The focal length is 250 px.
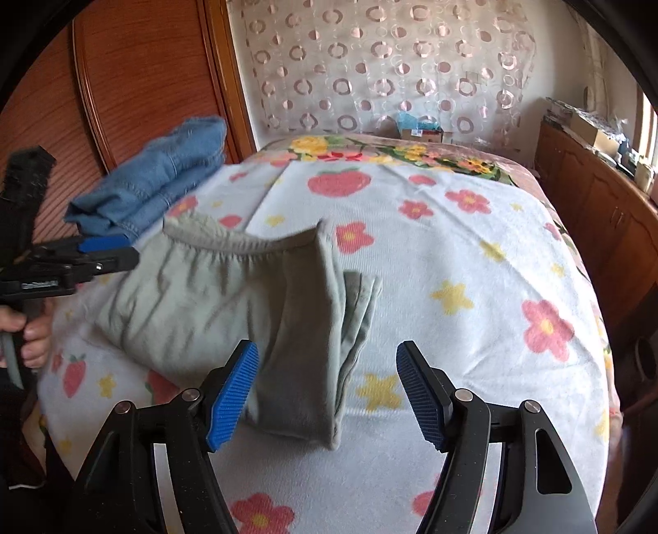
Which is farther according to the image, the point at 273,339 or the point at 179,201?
the point at 179,201

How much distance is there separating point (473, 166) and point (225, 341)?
1141 millimetres

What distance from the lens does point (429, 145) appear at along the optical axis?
105.3 centimetres

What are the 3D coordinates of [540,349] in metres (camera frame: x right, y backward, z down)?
(0.154, -0.132, 0.050)

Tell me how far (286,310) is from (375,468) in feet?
0.345

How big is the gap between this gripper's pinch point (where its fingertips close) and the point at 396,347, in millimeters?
47

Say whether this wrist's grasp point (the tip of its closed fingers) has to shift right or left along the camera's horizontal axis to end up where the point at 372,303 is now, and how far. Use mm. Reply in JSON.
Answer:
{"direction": "right", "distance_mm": 28}

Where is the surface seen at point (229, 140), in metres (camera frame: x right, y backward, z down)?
(-0.507, -1.089, -0.719)

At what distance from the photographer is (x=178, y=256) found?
0.623 ft

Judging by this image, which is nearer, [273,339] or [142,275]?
[273,339]

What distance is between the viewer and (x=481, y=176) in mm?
824

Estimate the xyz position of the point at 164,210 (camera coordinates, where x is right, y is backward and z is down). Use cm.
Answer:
(-22.8, -29.1, -9.7)

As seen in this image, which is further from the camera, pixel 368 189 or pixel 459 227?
pixel 368 189

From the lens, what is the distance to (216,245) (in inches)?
7.59

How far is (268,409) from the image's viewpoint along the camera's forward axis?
12.0cm

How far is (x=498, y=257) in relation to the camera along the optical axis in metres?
0.195

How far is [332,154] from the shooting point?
1015 mm

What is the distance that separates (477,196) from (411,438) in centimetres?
28.4

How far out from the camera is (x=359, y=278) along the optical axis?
6.80 inches

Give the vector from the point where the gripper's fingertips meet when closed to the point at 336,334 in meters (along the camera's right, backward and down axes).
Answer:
(0.003, -0.004, -0.008)

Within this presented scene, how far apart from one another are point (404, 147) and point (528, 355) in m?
1.154

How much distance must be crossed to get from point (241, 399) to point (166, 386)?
101 mm

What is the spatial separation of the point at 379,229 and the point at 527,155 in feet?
6.537

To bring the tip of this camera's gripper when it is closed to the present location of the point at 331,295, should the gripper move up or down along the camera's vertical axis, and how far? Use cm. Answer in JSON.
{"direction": "up", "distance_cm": 2.8}

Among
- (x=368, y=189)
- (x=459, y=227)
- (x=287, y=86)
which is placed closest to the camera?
(x=459, y=227)

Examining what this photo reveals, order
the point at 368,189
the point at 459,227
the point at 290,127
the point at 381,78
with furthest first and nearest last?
the point at 290,127
the point at 381,78
the point at 368,189
the point at 459,227

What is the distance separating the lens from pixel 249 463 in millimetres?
113
